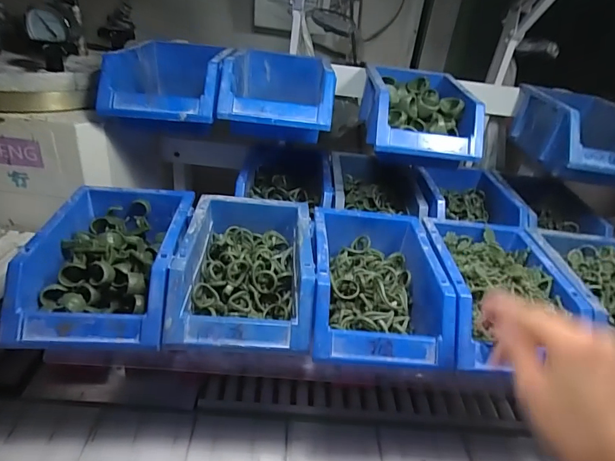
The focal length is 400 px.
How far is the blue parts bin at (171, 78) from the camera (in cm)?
49.2
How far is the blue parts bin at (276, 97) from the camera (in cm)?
50.3
